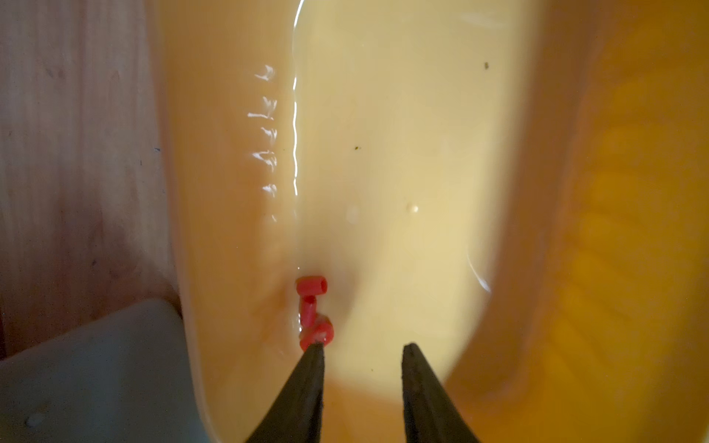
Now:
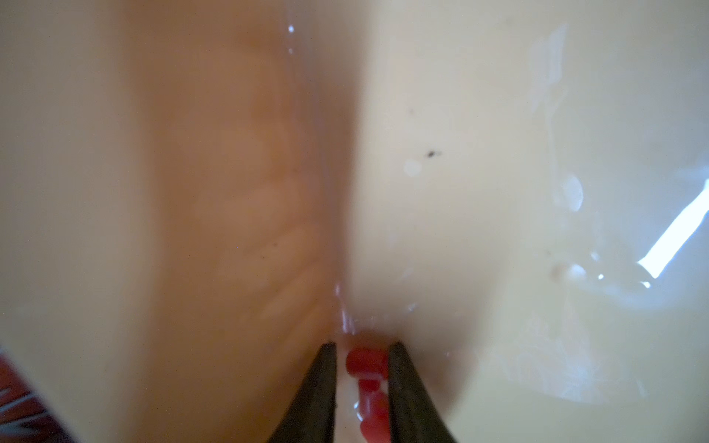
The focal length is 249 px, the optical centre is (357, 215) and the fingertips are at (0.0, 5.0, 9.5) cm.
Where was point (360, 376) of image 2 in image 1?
[303, 293]
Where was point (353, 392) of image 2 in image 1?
[297, 307]
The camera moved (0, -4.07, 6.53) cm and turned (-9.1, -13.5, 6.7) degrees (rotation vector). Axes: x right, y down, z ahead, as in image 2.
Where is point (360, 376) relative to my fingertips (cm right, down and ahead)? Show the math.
Match in image 1: (303, 293)
Lens distortion: small
With the camera's turn undone = (303, 293) rotated by (9.1, 13.5, -6.7) degrees = (370, 252)
Parallax in y = 252 − 376 = -124 px
Pixels from centre = 252 − 215 = 37 px
Depth = (focal length × move down − pixels from centre × move ahead) ÷ parallax = (249 × (-4.07) − 37 × 6.53) ÷ (-124) = (-1013.43 − 241.61) ÷ (-124) = -1255.04 ÷ (-124) = 10.1 cm
Right of the camera ≈ 0.1 cm
Down from the camera ≈ 6.1 cm
From the fingertips = (right, down, depth) − fingertips = (0.1, 6.1, 10.1) − (0.0, 5.0, 9.5) = (0.1, 1.1, 0.6) cm
Between the fingers? maybe
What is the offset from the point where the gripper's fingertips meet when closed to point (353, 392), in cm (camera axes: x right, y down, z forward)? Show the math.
Match in image 1: (297, 307)
Lens distortion: small
With the camera's turn undone = (297, 307) rotated by (9.1, 13.5, -6.7) degrees = (366, 265)
Parallax in y = 265 − 392 = -127 px
Pixels from centre = 265 − 215 = 50 px
Depth = (focal length × move down − pixels from centre × move ahead) ÷ parallax = (249 × (-4.07) − 50 × 6.53) ÷ (-127) = (-1013.43 − 326.5) ÷ (-127) = -1339.93 ÷ (-127) = 10.6 cm
Right of the camera ≈ -0.2 cm
Down from the camera ≈ 7.1 cm
From the fingertips = (right, down, depth) − fingertips = (-0.2, 7.1, 10.6) − (0.0, 5.0, 9.5) = (-0.2, 2.1, 1.1) cm
Between the fingers? no
